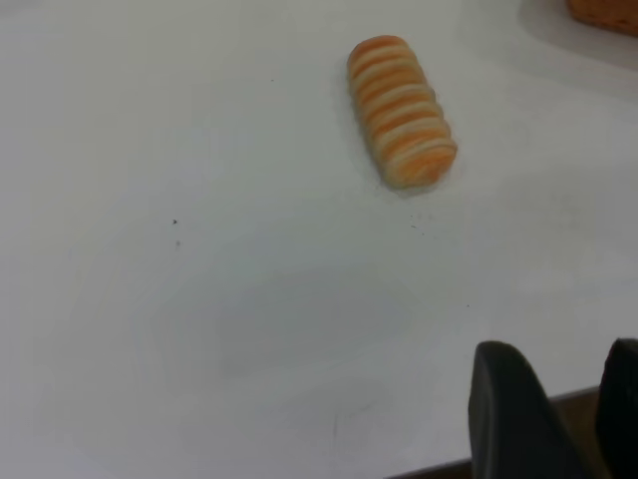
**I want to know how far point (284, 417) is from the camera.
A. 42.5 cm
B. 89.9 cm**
A

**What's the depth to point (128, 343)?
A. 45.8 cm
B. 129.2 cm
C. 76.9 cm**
A

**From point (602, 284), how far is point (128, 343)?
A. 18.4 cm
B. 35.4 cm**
B

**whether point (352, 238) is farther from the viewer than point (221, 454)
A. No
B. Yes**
B

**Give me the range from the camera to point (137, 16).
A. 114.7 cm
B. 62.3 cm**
B

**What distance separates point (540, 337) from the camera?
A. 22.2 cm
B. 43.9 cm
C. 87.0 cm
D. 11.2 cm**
B

